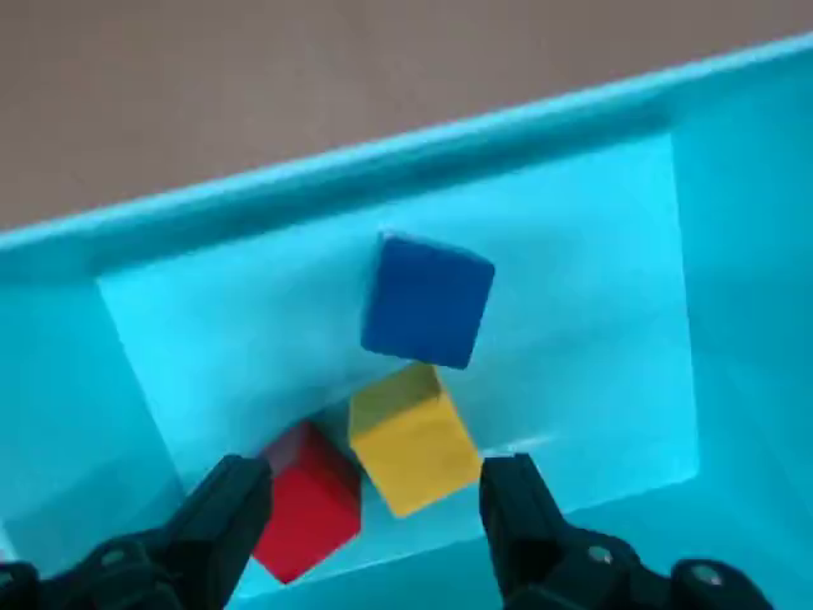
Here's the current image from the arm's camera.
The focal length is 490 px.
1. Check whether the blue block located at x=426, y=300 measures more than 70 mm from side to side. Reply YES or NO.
NO
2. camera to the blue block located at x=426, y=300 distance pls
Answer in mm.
209
